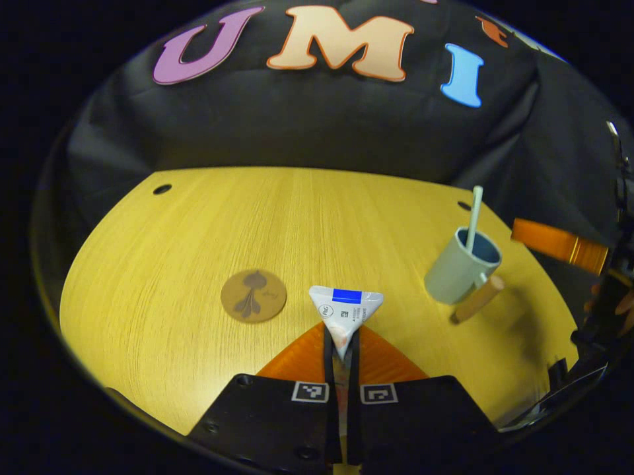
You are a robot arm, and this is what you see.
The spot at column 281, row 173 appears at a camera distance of 57.3 cm.
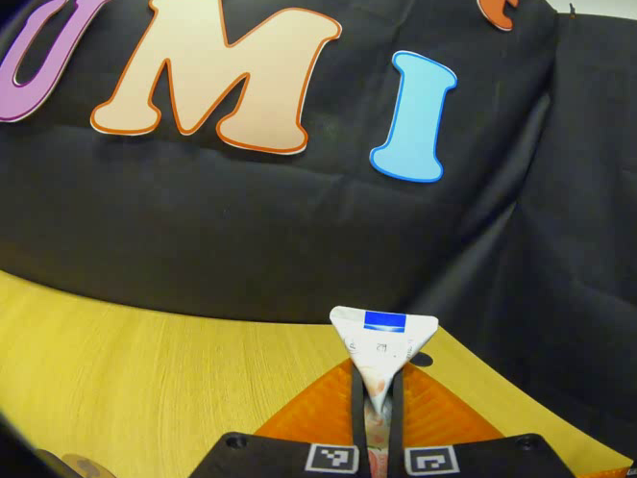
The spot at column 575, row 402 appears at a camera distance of 46.2 cm.
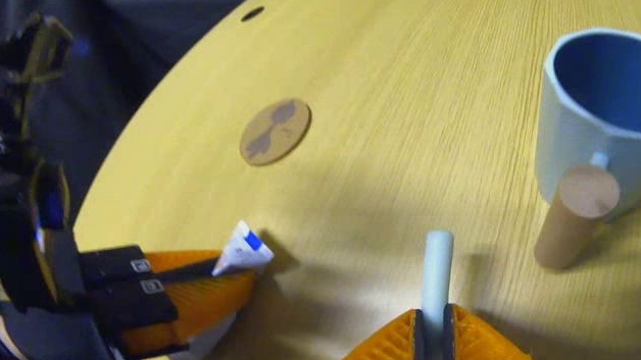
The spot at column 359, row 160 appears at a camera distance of 25.9 cm.
